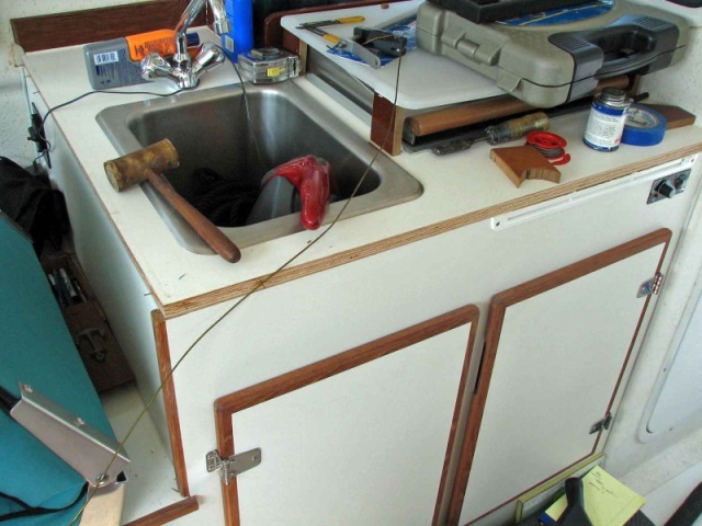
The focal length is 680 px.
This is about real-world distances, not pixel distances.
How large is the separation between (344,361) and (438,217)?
0.79 ft

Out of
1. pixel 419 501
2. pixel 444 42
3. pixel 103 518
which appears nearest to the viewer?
pixel 103 518

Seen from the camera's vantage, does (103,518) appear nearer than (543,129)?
Yes

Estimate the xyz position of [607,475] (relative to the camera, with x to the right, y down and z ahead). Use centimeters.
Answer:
(62, 51, 163)

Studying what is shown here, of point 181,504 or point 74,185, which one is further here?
point 74,185

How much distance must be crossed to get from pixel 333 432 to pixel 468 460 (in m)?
0.39

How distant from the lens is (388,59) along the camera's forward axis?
3.64 ft

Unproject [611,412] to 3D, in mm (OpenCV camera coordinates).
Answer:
(601, 345, 1558)

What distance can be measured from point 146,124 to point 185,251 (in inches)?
17.7

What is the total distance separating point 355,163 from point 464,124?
0.62ft

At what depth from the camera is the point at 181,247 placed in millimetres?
846

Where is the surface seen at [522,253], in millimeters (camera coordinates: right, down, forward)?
(275, -15, 1083)

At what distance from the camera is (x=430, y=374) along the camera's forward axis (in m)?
1.10

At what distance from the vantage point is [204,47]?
1277mm

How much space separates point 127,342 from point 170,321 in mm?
377

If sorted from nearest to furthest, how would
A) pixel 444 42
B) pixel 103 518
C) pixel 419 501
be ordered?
pixel 103 518
pixel 444 42
pixel 419 501

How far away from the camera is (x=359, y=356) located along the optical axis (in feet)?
3.19

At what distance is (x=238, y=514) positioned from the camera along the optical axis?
1023 mm

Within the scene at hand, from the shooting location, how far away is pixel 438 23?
110 centimetres

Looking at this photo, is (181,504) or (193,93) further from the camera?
(193,93)

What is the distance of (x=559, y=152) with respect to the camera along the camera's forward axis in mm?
1078

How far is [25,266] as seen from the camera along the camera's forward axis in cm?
103

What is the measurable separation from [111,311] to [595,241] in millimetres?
853
